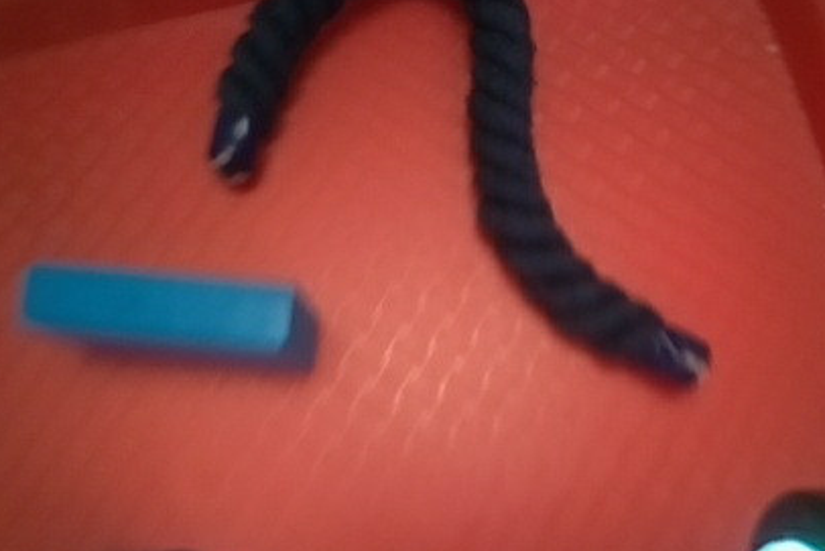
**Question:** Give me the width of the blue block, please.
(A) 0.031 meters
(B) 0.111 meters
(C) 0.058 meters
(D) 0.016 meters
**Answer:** (D)

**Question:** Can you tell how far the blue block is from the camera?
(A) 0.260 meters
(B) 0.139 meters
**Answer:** (B)

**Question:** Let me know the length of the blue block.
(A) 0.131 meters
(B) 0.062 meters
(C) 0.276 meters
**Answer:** (B)

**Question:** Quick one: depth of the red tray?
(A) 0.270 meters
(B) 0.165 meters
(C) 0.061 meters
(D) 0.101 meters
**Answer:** (B)

